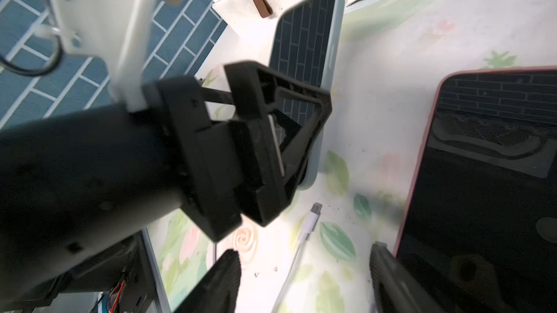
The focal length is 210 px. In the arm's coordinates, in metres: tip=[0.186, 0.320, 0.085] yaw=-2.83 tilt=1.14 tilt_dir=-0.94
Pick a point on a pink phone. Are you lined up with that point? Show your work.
Pink phone: at (489, 247)
Going straight down, the gripper lands at: (360, 266)
Error right in the picture ≈ 0.075 m
Error up in the picture ≈ 0.005 m
Picture right, in the arm's axes = (cos(yaw), sin(yaw)) = (cos(-2.83), sin(-2.83)) = (-0.952, -0.307)
Picture up, in the arm's axes = (-sin(yaw), cos(yaw)) = (0.307, -0.952)
Move = error right × picture right + error up × picture up = 0.075 × (-0.952, -0.307) + 0.005 × (0.307, -0.952) = (-0.070, -0.028) m
New position = tip + move = (0.186, 0.320) + (-0.070, -0.028) = (0.116, 0.292) m
Distance to move = √((-0.070)² + (-0.028)²) = 0.075 m
Lined up (within 0.02 m)? 0.075 ≥ 0.02, so no
